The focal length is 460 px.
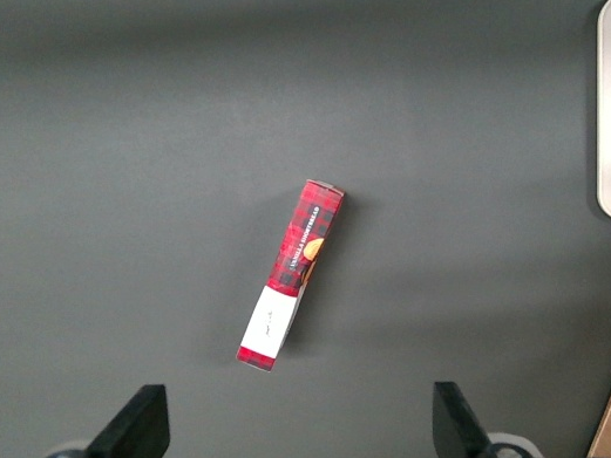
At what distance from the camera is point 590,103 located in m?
0.50

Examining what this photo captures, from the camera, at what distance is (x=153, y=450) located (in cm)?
13.1

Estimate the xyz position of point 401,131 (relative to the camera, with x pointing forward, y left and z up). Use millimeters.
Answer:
(526, -112, 113)

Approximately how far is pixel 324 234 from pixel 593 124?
0.34 meters

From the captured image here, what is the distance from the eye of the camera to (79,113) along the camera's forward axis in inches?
22.03

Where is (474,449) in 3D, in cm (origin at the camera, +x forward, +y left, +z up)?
(10.1, -3.9, -5.1)

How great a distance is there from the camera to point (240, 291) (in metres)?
0.57

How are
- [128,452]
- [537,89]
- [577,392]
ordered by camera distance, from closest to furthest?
[128,452] → [537,89] → [577,392]

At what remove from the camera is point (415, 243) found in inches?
21.19

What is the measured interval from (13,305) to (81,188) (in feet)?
0.58

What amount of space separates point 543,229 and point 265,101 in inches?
14.19

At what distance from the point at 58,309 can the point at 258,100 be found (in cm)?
36.5

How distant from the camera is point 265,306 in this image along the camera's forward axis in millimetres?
494

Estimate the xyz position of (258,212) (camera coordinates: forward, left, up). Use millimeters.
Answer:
(553, 56, 20)

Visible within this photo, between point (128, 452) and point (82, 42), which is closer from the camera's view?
point (128, 452)

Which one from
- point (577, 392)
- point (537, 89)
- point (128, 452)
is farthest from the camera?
point (577, 392)

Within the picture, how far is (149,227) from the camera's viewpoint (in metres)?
0.57

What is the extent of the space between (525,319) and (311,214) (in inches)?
11.71

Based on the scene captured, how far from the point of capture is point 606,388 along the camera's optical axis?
0.54m

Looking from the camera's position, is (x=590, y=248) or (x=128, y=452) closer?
(x=128, y=452)

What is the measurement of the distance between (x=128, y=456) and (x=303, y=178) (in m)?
0.44

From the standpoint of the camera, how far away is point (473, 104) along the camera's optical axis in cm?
51.5
